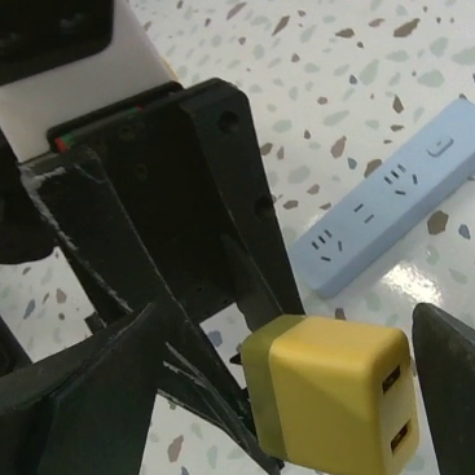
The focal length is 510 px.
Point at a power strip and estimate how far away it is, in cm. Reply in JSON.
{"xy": [441, 155], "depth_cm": 35.2}
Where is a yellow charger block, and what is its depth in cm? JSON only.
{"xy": [329, 381], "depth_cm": 13.2}
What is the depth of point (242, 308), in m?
0.211
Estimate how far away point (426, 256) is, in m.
0.360
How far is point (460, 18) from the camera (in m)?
0.420
